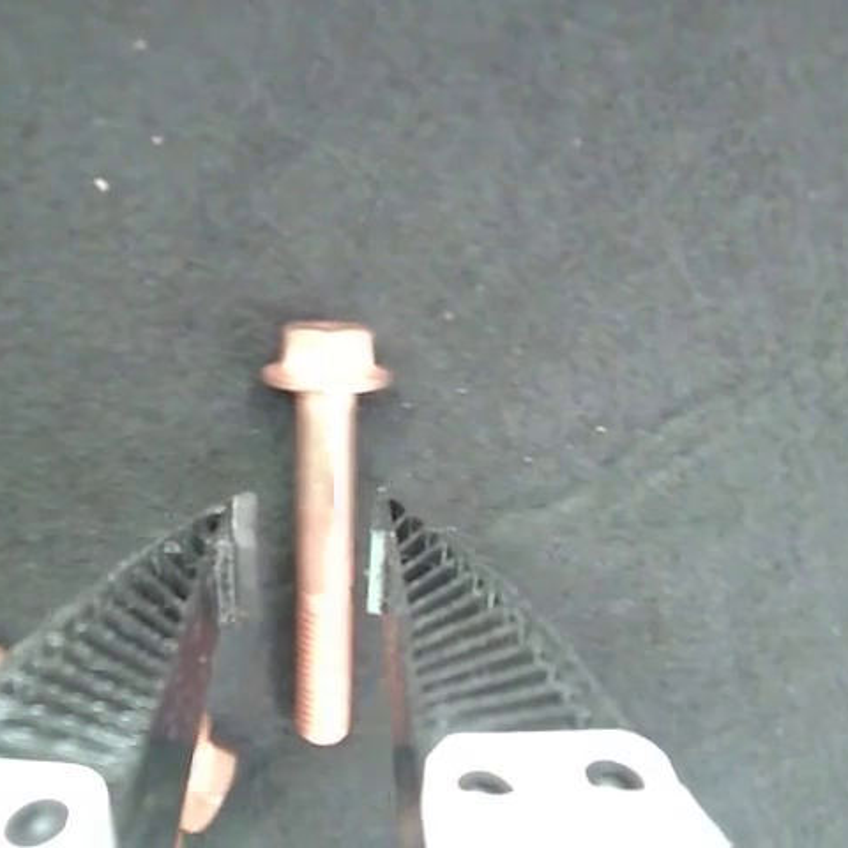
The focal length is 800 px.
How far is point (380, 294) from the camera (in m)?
0.152
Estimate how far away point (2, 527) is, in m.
0.143
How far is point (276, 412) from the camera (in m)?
0.150
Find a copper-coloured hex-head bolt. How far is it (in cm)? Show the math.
Position in the image: (327, 366)
Edge pixels: (326, 322), (326, 744)
Size in the image = 744 - 322 = 422 px
True size ~ 7.8 cm
Depth = focal length * true size / size in the image = 800 * 7.8 / 422 = 14.8 cm
